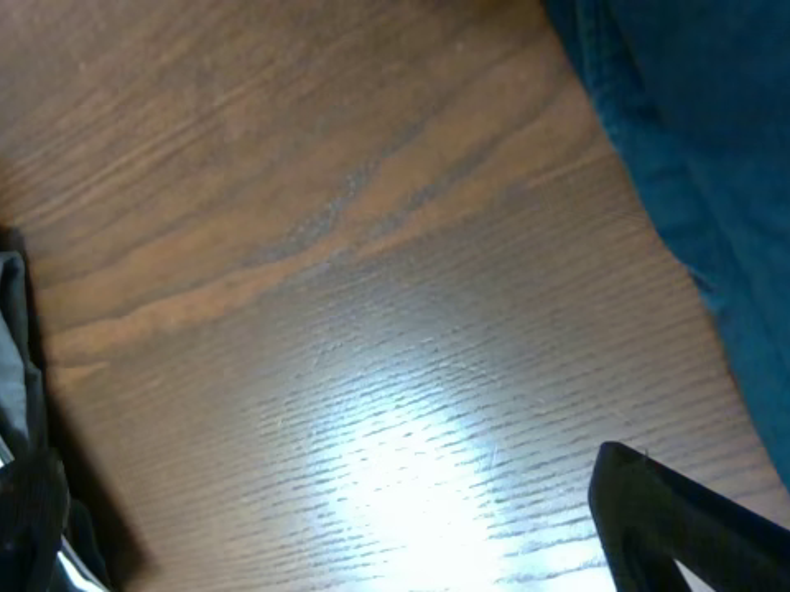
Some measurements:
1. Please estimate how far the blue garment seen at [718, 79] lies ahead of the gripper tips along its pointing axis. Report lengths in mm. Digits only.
113
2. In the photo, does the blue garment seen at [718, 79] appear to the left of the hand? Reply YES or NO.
NO
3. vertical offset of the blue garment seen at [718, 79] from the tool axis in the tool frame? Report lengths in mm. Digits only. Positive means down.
-63
